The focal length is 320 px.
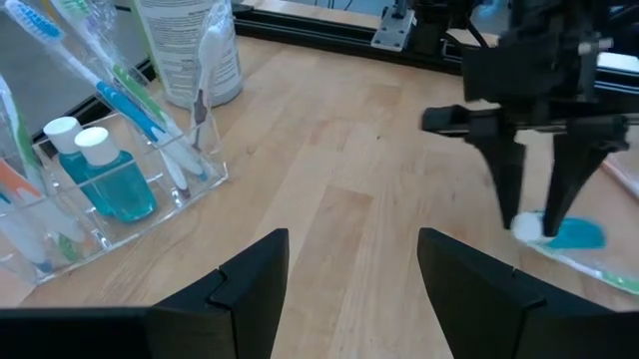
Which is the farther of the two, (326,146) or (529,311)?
(326,146)

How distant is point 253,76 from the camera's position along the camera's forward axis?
47.4 cm

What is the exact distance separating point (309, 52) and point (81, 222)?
0.406 metres

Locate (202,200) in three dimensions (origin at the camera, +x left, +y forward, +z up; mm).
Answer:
(117, 316, -18)

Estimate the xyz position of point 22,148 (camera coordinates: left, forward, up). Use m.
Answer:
(0.219, 0.233, 0.025)

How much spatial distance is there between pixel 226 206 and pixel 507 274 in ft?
0.905

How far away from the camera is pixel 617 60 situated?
52.5 cm

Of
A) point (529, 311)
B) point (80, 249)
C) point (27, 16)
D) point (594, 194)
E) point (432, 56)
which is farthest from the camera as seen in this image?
point (432, 56)

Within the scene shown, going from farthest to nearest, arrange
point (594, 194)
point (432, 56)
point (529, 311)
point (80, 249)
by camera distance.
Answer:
point (432, 56) → point (594, 194) → point (80, 249) → point (529, 311)

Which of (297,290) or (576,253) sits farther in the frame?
(576,253)

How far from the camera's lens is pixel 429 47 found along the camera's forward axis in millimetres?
497

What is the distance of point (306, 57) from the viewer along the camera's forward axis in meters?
0.515

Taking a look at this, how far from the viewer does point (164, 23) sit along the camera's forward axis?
1.093 feet

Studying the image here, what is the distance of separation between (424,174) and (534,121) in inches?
5.35

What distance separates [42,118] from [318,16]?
0.462m

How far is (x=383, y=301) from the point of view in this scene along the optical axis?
25.3 centimetres

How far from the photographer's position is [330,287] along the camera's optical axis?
0.853 feet

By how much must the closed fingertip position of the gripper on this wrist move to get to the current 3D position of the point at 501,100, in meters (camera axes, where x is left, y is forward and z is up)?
(-0.104, 0.094, 0.072)

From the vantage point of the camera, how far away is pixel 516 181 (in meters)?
0.250

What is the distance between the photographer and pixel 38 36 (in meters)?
0.210

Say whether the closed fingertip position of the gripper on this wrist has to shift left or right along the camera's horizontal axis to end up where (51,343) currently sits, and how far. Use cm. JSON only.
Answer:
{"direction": "left", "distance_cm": 4.1}

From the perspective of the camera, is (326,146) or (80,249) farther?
(326,146)

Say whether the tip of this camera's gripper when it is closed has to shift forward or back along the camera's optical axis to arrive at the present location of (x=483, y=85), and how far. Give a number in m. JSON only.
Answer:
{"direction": "forward", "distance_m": 0.092}

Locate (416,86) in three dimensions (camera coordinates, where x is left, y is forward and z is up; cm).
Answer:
(-13.7, 46.7, 14.0)

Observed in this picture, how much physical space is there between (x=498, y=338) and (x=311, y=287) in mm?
207

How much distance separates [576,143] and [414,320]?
16.4 centimetres

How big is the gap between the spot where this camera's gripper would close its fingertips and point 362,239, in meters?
0.187
